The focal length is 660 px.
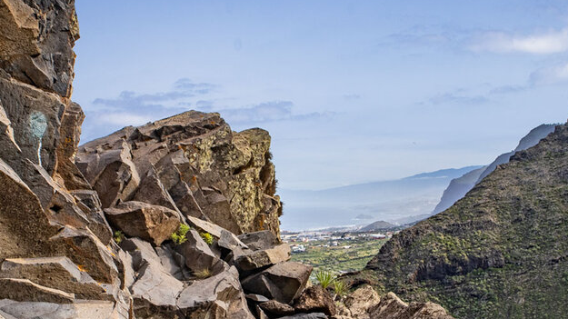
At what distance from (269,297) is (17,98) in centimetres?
875

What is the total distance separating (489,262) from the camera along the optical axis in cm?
7605

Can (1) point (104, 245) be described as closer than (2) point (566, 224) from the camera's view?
Yes

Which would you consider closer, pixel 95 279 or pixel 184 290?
pixel 95 279

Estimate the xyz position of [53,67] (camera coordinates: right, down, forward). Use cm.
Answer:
(-536, -212, 1530)

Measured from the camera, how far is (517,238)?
3114 inches

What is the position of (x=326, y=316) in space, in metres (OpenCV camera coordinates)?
(1.21, 4.47, 18.47)

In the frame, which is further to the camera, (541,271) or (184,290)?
(541,271)

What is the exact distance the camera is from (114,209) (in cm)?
1662

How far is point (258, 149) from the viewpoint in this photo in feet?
81.5

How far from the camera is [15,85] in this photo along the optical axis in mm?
11893

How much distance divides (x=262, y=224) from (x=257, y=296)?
7374mm

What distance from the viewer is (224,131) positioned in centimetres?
2372

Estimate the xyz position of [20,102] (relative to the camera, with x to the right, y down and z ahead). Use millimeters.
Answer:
(-4755, -1021, 11878)

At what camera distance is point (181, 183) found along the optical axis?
2064 cm

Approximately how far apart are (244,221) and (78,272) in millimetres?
13248

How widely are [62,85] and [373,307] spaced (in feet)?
44.5

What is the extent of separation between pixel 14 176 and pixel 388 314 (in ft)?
50.2

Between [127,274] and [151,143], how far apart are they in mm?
8373

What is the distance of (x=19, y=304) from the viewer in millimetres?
9104

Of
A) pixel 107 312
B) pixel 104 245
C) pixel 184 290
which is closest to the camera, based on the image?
pixel 107 312

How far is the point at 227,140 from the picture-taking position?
23402mm

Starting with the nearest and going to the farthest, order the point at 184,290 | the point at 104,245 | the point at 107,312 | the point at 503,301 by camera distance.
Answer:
1. the point at 107,312
2. the point at 104,245
3. the point at 184,290
4. the point at 503,301
